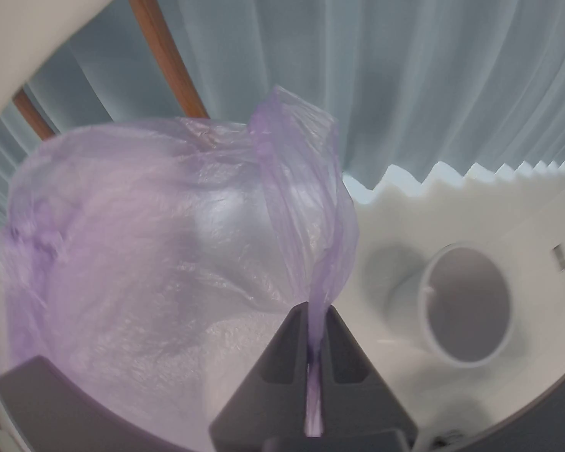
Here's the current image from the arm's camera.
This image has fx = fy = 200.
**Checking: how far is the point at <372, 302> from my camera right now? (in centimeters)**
48.7 centimeters

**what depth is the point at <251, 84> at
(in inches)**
13.2 inches

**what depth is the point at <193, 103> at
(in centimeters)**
20.4 centimeters

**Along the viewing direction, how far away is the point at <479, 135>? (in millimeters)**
401 millimeters

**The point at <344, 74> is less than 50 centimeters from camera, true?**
yes

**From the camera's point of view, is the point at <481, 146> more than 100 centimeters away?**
no

